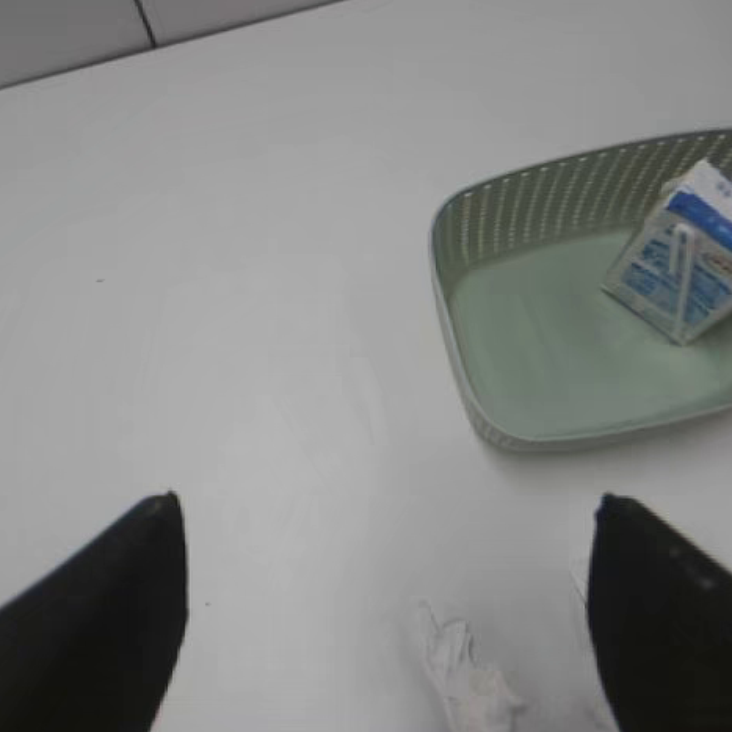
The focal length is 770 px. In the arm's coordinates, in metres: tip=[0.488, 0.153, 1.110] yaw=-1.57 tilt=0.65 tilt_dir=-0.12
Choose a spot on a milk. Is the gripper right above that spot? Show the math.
Milk: pixel (698, 253)
Where the gripper would land: (325, 568)
Offset right in the picture ~ 0.192 m
Offset up in the picture ~ 0.164 m
Picture right, in the arm's axes = (cos(yaw), sin(yaw)) = (cos(-1.57), sin(-1.57)) = (0.001, -1.000)
Picture up, in the arm's axes = (-sin(yaw), cos(yaw)) = (1.000, 0.001)
Move = offset right * picture right + offset up * picture up = 0.192 * (0.001, -1.000) + 0.164 * (1.000, 0.001) = (0.164, -0.192) m
Goal = tip + move = (0.488, 0.153) + (0.164, -0.192) = (0.652, -0.039) m
Length of the move = sqrt(0.164**2 + (-0.192)**2) = 0.253 m
Lined up (within 0.02 m)? 0.253 >= 0.02, so no
